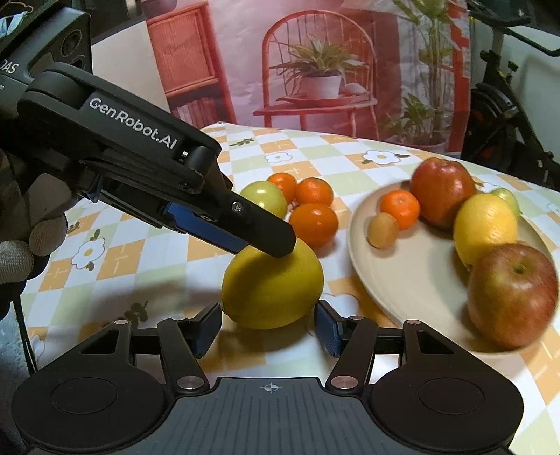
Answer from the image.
[request] Turn the image a quarter turn anticlockwise: which of the lemon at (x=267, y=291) or the green tomato-like fruit at (x=263, y=193) is then nearer the right-hand edge?
A) the lemon
B) the green tomato-like fruit
[reply] A)
[request] Using a camera frame where z increases straight out from the lens, is the z value of the lemon larger than that of the green tomato-like fruit at (x=263, y=193)?
A) yes
B) no
[reply] B)
[request] Scanning upward from the bottom edge of the image, which of the green tomato-like fruit at (x=263, y=193) or the lemon do you hit last?
A) the lemon
B) the green tomato-like fruit
[reply] B)
[request] Drag the plate at (x=417, y=278) horizontally toward the nearest side edge of the frame. Which of its sides is at the back, left or right?
A) left
B) right
[reply] A)
